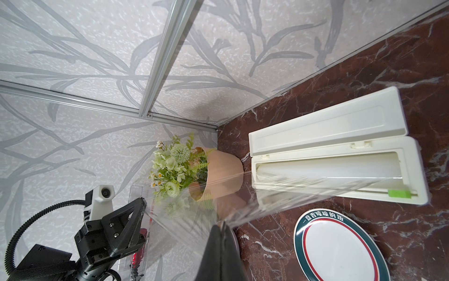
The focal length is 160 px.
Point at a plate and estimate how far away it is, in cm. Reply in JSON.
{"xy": [339, 254], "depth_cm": 34.9}
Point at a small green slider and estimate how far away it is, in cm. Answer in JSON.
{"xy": [393, 193], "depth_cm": 24.5}
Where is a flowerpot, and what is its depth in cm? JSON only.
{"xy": [225, 167], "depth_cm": 59.2}
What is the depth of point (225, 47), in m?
0.394
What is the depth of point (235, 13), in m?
0.313
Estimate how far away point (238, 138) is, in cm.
71.3
